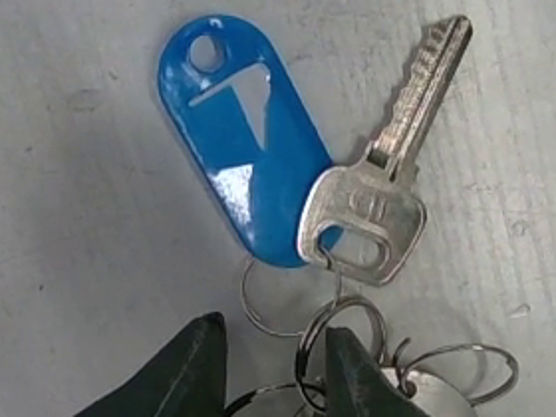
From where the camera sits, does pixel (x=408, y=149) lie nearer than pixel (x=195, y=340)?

nope

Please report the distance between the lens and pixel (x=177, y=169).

The camera is 148 millimeters from pixel (x=177, y=169).

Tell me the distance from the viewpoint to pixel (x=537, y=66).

I'd say 151 millimeters.

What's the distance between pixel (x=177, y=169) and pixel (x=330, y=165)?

29 millimeters or so.

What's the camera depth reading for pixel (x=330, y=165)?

About 149 millimeters from the camera.

